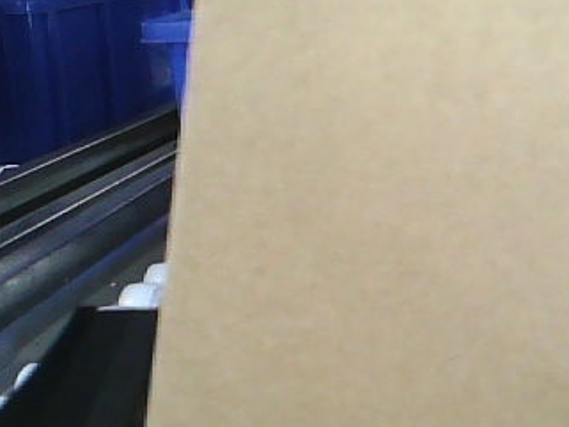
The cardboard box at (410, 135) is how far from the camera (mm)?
81 millimetres

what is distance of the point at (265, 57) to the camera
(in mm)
84 millimetres

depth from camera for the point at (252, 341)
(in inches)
3.3 inches

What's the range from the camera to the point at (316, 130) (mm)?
83 millimetres

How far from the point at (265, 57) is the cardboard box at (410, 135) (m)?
0.016 metres

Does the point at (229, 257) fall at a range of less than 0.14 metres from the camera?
yes

